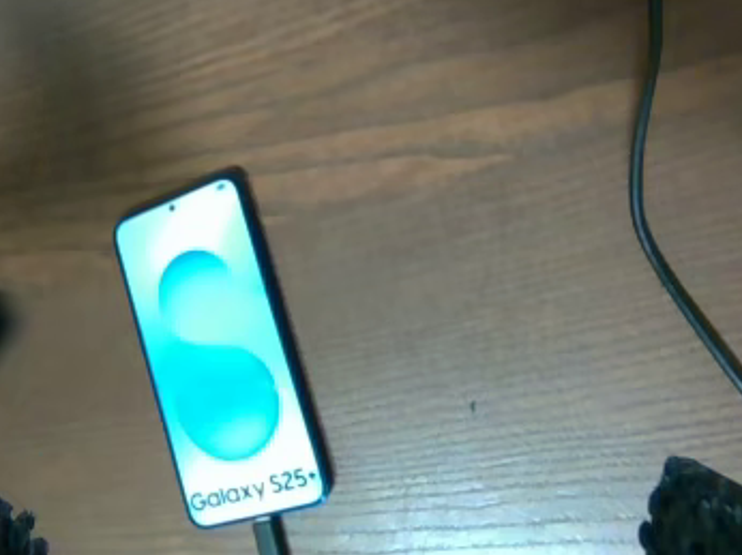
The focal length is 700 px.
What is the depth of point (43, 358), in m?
0.375
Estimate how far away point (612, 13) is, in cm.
28.0
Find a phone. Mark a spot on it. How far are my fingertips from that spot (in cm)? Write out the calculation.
Where the fingertips would meet: pixel (309, 545), depth ≈ 9.5 cm
Phone: pixel (234, 399), depth ≈ 32.6 cm
Ahead = object depth - fingertip depth = 32.6 - 9.5 = 23.1 cm
Right of the fingertips ≈ -3.5 cm
Down from the fingertips ≈ 1.6 cm
Total distance = √(ahead² + right² + down²) = √(23.1² + (-3.5)² + 1.6²) = 23.4 cm
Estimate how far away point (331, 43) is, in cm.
32.1
